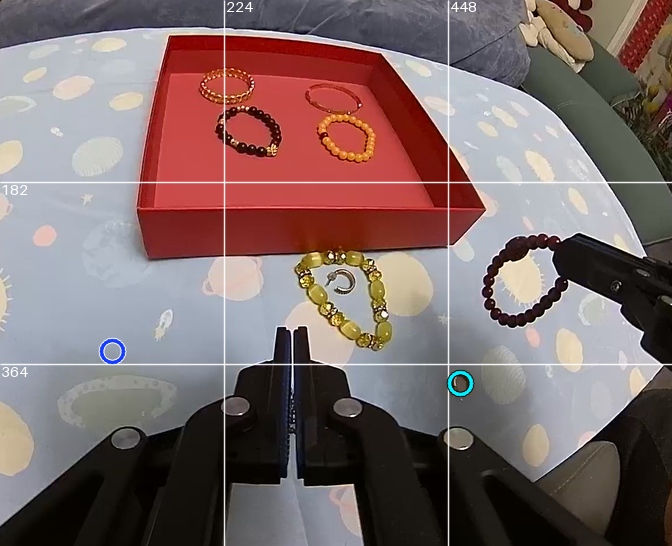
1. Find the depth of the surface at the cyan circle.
The camera is 23.6 cm from the surface at the cyan circle.
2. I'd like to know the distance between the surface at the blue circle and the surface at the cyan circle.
Looks like 23.0 cm.
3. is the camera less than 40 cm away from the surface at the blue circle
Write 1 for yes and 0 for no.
1
